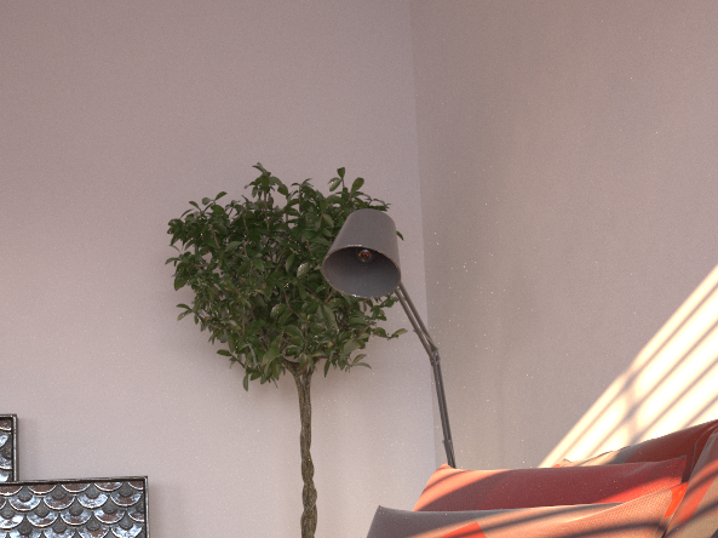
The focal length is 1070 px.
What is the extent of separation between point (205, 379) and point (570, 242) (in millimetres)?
1524

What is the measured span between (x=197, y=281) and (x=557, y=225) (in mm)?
1146

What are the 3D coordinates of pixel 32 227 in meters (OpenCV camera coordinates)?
(-1.15, -0.15, 3.78)

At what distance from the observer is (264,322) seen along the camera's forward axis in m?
3.35

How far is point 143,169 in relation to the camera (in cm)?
393

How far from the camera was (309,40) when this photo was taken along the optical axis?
13.8 ft

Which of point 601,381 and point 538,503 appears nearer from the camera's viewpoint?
point 538,503

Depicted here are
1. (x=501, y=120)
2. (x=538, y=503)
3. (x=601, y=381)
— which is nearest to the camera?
(x=538, y=503)

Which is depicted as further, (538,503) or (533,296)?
(533,296)

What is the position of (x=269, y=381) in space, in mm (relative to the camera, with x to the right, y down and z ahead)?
(-307, 384, 3656)

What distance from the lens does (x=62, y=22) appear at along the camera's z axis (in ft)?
13.0

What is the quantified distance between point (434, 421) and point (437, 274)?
54 cm

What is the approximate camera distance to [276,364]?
11.2 feet

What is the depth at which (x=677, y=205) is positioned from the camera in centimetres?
237

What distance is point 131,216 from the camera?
3.88 meters

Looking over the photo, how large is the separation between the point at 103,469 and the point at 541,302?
1.64 metres

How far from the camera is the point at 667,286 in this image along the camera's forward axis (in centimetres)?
240

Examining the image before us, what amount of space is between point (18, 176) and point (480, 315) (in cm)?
169

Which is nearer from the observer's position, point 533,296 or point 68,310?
point 533,296

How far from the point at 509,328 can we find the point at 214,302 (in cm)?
102

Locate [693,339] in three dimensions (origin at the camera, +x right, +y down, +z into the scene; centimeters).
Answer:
(71, 15, 229)

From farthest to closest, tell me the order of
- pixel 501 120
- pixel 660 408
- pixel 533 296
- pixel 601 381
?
pixel 501 120
pixel 533 296
pixel 601 381
pixel 660 408

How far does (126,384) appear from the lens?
3742 mm
